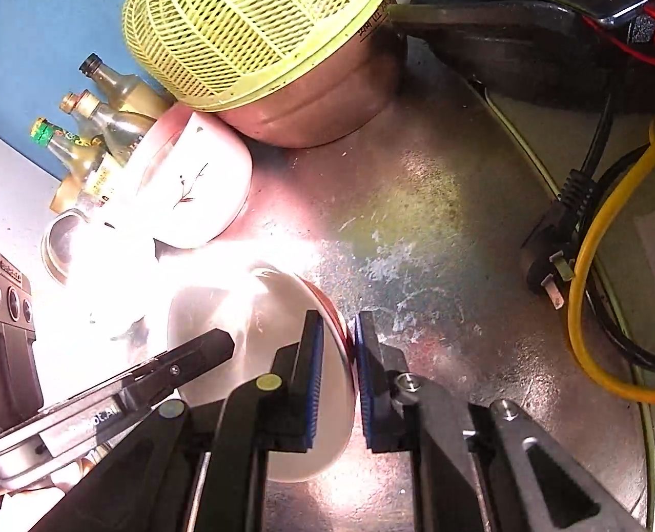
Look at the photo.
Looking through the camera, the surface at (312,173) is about 29.0 centimetres away.
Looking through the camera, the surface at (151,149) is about 32.4 centimetres away.
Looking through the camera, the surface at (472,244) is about 18.3 centimetres away.
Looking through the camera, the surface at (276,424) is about 7.2 centimetres away.
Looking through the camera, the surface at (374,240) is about 22.4 centimetres away.
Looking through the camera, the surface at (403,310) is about 19.2 centimetres away.
